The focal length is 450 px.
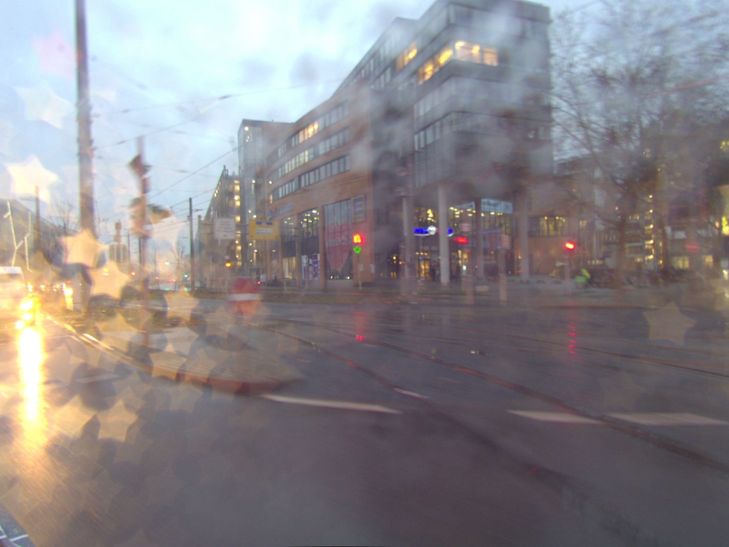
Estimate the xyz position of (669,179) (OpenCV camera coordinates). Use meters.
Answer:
(23.72, -7.10, 36.71)

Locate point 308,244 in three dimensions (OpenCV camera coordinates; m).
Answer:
(-6.15, -3.07, 49.43)

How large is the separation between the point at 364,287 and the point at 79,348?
4231 centimetres

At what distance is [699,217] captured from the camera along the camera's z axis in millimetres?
29127

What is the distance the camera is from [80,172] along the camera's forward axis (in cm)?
1529

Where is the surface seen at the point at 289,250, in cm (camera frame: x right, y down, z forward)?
(-540, -160, 3235)

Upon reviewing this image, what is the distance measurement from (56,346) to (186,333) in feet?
10.8

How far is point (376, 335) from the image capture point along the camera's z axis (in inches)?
473

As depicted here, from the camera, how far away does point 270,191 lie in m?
77.4

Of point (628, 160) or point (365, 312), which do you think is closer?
point (365, 312)

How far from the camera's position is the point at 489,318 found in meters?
15.6

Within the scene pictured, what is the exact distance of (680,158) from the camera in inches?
1146

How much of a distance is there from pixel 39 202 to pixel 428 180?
35.5m

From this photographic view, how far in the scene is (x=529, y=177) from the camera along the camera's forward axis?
37.4m

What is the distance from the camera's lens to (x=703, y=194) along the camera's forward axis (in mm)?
28867

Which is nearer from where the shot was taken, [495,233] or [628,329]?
[628,329]

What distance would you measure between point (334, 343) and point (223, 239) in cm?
3812

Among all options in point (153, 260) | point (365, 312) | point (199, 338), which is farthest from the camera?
point (153, 260)

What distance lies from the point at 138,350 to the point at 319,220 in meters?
51.4

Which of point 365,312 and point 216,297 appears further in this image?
point 216,297

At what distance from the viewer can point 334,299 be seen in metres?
29.5

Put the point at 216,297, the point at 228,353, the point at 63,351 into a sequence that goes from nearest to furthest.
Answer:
the point at 63,351 < the point at 216,297 < the point at 228,353

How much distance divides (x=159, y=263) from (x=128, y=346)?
53.1m
